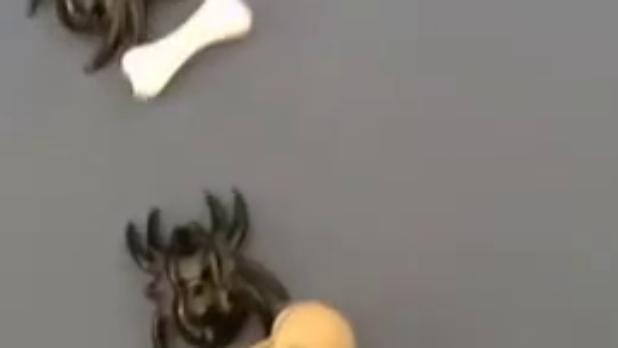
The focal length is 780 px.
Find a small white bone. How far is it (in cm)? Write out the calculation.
Position in the image: (218, 25)
Endpoints: (131, 81), (242, 3)
Size in the image = sqrt((242 - 131)**2 + (81 - 3)**2) = 136 px
Actual size ~ 2.5 cm
Depth = focal length * actual size / size in the image = 780 * 2.5 / 136 = 14.3 cm
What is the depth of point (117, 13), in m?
0.146
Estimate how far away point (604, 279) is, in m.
0.134
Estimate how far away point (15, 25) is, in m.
0.150
